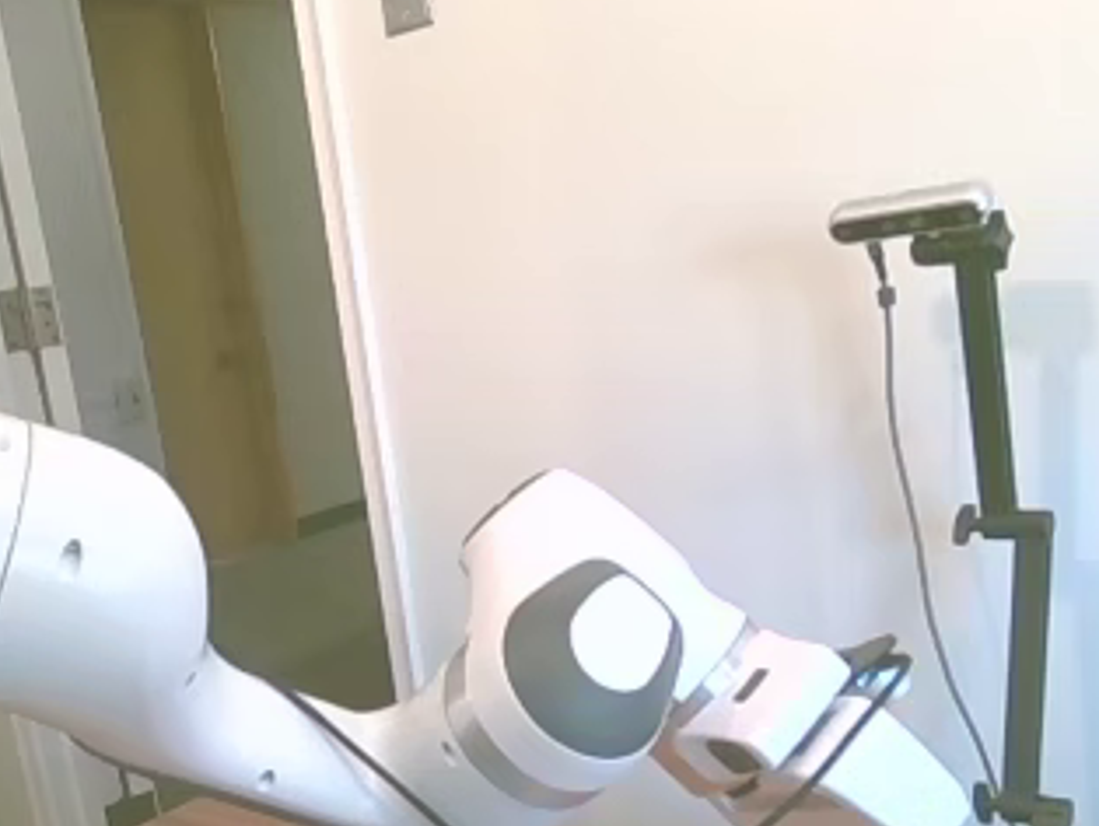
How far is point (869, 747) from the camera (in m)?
0.62
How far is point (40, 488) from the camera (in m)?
0.49
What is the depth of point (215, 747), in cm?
59.9
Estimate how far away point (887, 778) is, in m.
0.62
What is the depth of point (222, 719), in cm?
60.5
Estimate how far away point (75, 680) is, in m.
0.51
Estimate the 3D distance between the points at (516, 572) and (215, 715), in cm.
15.6
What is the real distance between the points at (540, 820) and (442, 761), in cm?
5.4
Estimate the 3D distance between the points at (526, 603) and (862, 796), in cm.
17.4
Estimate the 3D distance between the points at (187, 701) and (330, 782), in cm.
11.4
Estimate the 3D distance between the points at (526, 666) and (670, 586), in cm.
11.8
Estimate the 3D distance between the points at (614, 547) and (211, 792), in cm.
22.6
